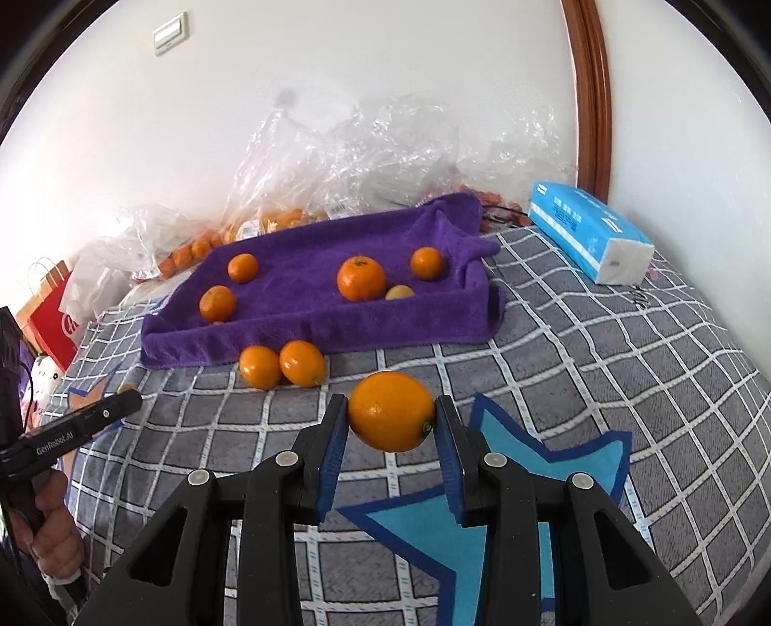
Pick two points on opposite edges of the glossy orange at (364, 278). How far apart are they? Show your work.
Real size ≈ 4.4 cm
Edge pixels: (336, 278), (385, 278)
Apparent size = 385 − 336 = 49 px
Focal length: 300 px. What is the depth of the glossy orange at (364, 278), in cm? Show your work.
Depth = focal length × real size ÷ apparent size = 300 × 4.4 ÷ 49 = 26.9 cm
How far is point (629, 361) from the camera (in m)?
0.17
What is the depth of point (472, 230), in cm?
35.3
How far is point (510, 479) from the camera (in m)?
0.07
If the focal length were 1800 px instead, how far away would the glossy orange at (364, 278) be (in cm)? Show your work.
Depth = focal length × real size ÷ apparent size = 1800 × 4.4 ÷ 49 = 161.6 cm
